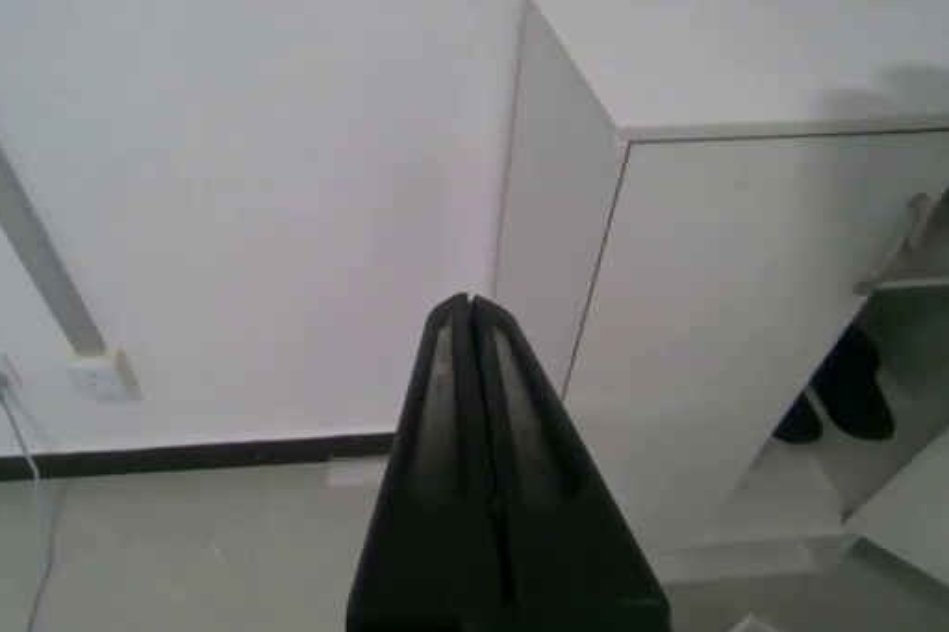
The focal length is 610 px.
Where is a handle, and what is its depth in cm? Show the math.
Position in the image: (901, 249)
Edges: (867, 294), (929, 199)
Apparent size = sqrt((929 - 867)^2 + (294 - 199)^2) = 113 px
Physical size ≈ 7.7 cm
Distance = focal length * physical size / apparent size = 610 * 7.7 / 113 = 41.6 cm
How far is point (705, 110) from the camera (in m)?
0.36
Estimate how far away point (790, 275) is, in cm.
45.1
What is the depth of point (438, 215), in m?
0.71
